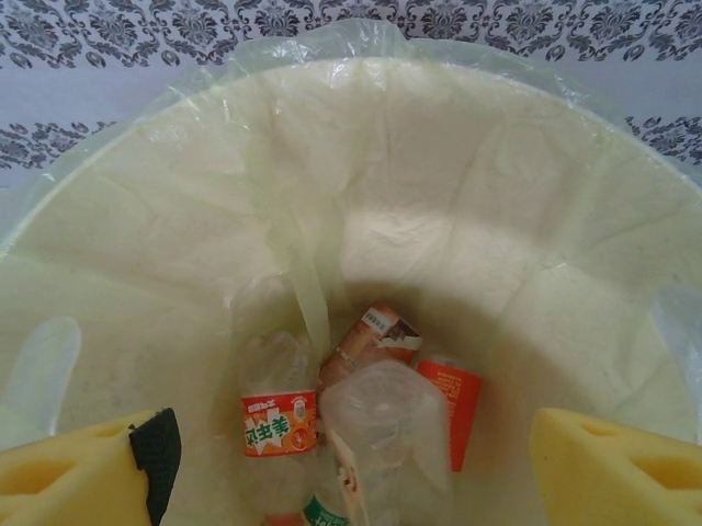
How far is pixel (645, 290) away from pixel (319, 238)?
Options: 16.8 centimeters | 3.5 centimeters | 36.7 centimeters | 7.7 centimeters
16.8 centimeters
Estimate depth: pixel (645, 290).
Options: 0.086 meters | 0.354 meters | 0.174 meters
0.174 meters
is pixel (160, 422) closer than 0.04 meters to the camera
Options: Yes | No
No
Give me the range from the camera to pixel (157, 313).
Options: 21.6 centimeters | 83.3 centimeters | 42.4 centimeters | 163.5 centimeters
21.6 centimeters
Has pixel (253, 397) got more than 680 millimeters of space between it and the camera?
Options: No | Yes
No
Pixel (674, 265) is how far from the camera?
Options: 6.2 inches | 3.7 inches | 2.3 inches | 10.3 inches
6.2 inches
